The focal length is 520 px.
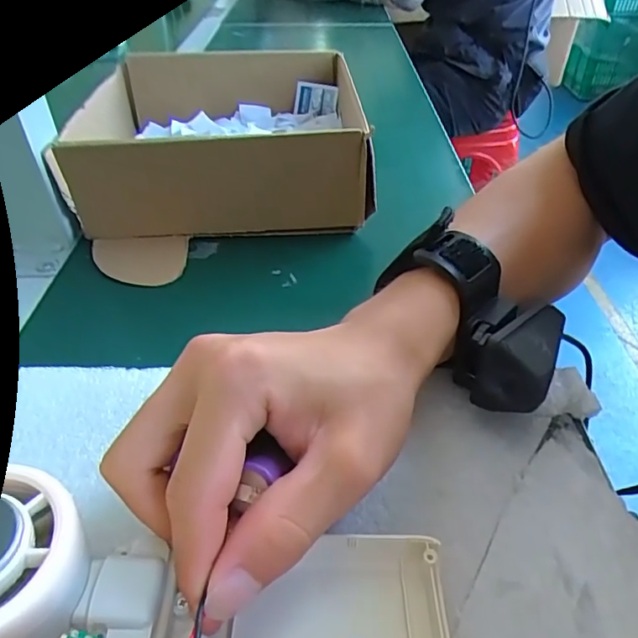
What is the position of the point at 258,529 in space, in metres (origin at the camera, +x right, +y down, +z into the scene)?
(-0.017, 0.060, 0.148)

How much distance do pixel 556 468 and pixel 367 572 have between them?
0.099 m

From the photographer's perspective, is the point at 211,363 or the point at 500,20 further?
the point at 500,20

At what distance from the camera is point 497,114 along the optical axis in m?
1.254

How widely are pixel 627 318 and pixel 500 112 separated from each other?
0.645m

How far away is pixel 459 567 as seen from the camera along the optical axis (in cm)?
19.1

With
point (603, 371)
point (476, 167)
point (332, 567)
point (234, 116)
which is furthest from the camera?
point (476, 167)

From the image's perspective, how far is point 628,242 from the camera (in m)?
0.288

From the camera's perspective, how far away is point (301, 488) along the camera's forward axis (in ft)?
0.505

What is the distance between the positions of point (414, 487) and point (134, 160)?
260 millimetres

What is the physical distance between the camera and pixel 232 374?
156 mm

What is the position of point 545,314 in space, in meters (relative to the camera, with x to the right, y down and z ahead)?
(0.111, -0.002, 0.258)

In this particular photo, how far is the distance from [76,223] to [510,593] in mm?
341

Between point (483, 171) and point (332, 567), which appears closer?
point (332, 567)

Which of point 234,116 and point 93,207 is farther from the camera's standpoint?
point 234,116

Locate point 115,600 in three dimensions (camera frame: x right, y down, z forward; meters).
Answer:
(-0.059, 0.082, 0.153)

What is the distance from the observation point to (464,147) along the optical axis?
1323 millimetres

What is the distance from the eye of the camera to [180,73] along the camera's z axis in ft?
1.590

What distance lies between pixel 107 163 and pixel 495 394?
27.1 cm

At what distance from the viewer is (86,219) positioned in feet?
1.183

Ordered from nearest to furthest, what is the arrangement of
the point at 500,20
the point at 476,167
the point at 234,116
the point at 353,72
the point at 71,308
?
the point at 71,308
the point at 234,116
the point at 353,72
the point at 500,20
the point at 476,167

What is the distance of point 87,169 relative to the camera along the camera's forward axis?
336 millimetres

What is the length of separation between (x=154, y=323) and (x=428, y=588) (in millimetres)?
225
